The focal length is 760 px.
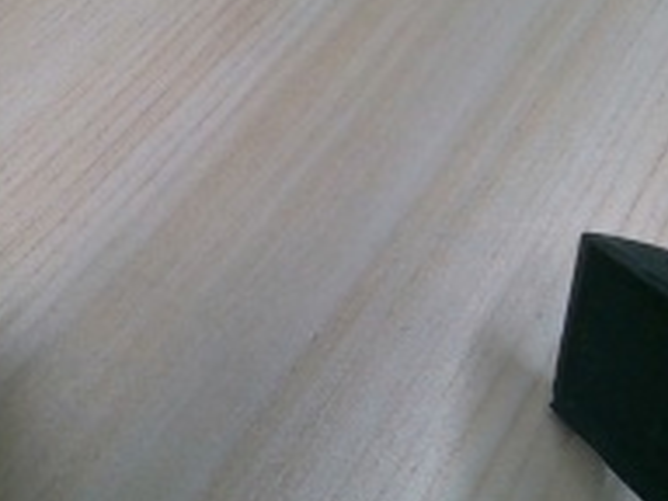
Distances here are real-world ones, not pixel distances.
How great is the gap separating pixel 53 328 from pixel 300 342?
35 millimetres

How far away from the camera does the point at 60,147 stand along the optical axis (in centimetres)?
11.5

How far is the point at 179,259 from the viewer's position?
0.111m

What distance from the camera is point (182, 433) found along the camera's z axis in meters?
0.100

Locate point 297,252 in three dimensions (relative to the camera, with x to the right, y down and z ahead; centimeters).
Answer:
(-0.6, 0.0, 11.5)

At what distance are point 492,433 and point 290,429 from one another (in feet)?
0.089

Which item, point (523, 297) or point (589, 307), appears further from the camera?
point (523, 297)

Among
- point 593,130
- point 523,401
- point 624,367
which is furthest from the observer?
point 593,130

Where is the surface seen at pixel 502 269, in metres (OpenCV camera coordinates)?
(0.024, 0.003, 0.119)

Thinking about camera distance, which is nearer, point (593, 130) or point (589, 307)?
point (589, 307)

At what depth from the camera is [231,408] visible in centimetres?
10.3

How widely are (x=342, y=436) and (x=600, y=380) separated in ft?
0.106

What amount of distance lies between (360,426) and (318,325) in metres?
0.015

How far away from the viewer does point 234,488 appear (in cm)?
9.8

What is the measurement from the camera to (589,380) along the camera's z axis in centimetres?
9.4

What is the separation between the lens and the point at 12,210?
109 millimetres

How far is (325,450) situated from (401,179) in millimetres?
45

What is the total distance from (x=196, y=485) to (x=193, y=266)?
3.1 cm

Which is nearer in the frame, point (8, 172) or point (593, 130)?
point (8, 172)

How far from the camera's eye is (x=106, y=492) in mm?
95

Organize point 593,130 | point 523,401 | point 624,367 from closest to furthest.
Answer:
point 624,367, point 523,401, point 593,130

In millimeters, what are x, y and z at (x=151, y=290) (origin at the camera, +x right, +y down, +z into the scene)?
(-27, 6, 108)

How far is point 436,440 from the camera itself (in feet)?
0.348
